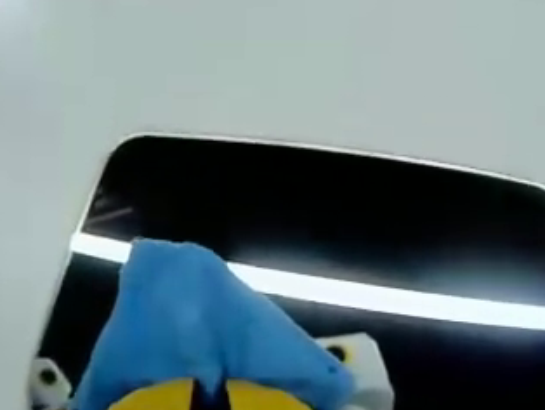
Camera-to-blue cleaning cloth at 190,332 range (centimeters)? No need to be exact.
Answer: Approximately 11 centimeters
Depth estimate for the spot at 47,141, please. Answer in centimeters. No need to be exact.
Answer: Approximately 21 centimeters
